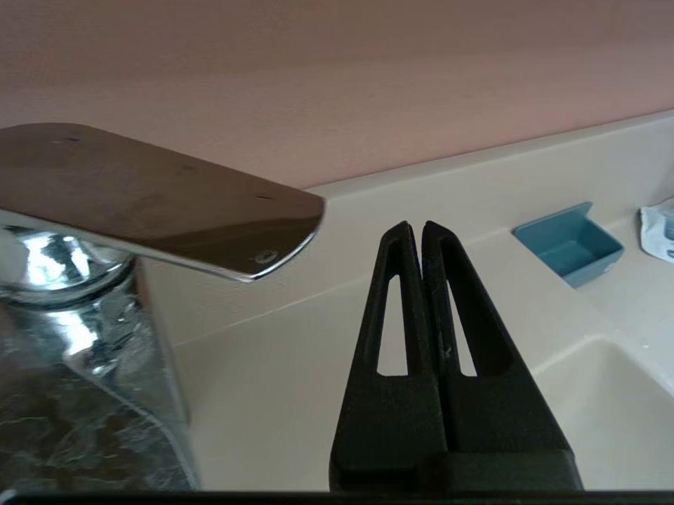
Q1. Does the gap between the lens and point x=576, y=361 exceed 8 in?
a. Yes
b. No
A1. a

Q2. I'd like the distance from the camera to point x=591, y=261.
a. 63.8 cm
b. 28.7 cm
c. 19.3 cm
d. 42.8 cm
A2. d

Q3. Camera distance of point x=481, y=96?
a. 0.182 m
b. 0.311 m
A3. b

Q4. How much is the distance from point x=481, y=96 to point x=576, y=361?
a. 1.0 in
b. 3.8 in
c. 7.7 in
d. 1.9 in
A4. c

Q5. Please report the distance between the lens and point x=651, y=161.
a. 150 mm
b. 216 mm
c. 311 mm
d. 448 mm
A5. d

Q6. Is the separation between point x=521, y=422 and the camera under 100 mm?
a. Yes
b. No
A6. a

